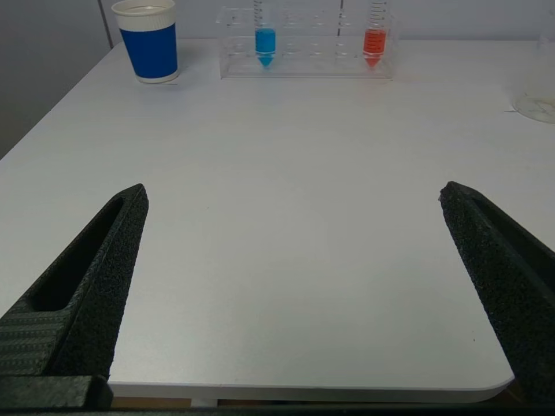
Input: Give me the range from the camera to point (206, 114).
Output: 0.440 m, roughly.
Input: Give me the range from the camera to point (269, 171).
Output: 0.354 m, roughly.
Input: Give me the range from the camera to point (170, 129).
Output: 0.414 m, roughly.
Input: Give me the range from the camera to point (504, 251).
Output: 0.090 m, roughly.
Input: Give me the range from the camera to point (15, 130).
Output: 0.855 m, roughly.
